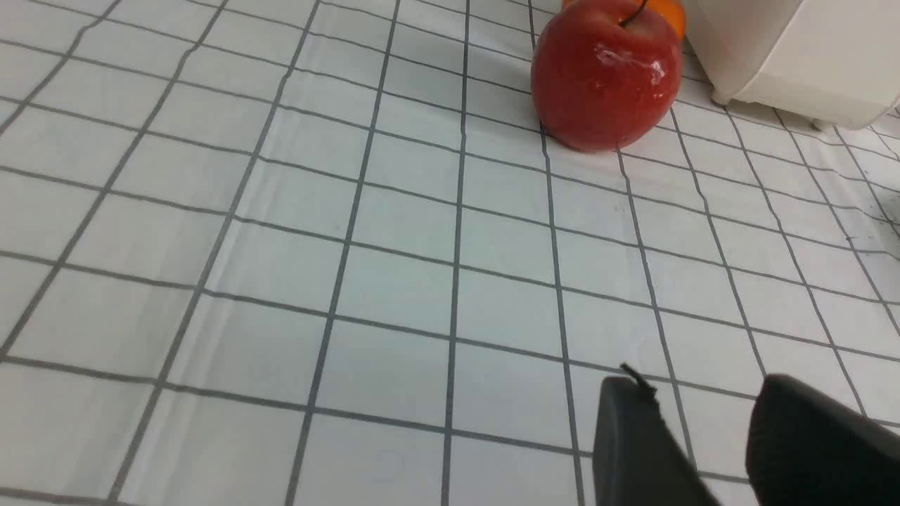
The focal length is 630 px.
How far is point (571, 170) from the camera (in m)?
0.349
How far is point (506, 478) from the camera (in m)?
0.208
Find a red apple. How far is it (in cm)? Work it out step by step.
Position in the image: (605, 65)
Edge pixels: (531, 75), (680, 75)
Span in pixels = 680 - 531 = 149 px
Real span ≈ 7.6 cm
Distance = focal length · real span / span in pixels = 630 · 7.6 / 149 = 32.1 cm
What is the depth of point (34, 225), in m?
0.226
